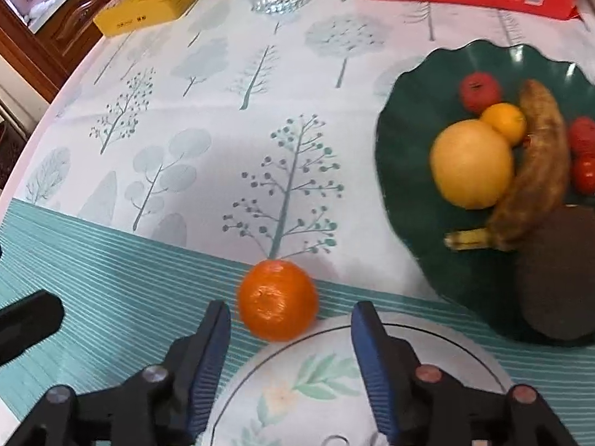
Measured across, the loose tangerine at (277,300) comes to four centimetres.
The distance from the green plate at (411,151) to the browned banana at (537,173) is nine centimetres.
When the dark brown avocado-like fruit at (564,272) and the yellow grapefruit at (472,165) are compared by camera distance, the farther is the yellow grapefruit.
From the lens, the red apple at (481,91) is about twenty centimetres away.
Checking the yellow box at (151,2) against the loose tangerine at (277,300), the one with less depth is the loose tangerine.
